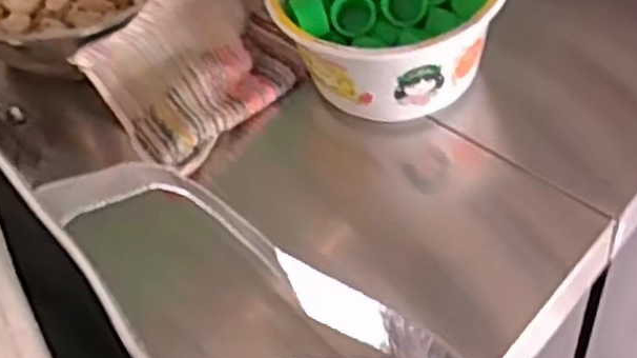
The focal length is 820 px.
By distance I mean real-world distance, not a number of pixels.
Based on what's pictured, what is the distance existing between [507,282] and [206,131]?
1.257 ft

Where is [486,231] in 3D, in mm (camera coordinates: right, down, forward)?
(176, 54, 857)

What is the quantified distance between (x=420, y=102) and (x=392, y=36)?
54 mm

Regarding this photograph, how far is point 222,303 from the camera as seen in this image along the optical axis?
858mm

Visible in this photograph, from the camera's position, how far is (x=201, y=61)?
2.154ft

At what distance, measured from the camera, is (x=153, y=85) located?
665mm

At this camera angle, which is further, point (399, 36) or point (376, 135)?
point (376, 135)

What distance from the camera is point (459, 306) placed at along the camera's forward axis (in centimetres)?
87.8

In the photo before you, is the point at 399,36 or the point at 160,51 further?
the point at 160,51

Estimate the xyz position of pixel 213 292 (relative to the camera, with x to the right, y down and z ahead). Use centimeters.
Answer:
(-10.7, 11.6, 85.6)

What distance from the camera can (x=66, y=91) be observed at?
75.1 centimetres

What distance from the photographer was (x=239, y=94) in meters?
0.66

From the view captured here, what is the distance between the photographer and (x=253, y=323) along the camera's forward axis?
0.86 m

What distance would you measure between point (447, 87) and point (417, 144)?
61 millimetres

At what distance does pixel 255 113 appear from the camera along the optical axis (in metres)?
0.65

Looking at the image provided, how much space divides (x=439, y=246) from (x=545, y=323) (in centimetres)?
37.2

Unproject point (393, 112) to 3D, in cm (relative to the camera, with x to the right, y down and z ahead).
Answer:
(5.7, -5.0, 61.7)

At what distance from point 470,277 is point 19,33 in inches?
19.48

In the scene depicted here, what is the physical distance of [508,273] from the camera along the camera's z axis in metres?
0.84

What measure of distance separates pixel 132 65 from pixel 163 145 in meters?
0.08
